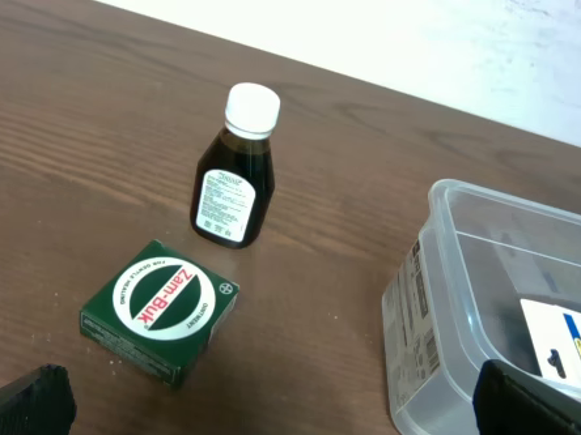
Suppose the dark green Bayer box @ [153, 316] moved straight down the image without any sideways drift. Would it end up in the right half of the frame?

No

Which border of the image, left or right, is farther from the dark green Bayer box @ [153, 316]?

Right

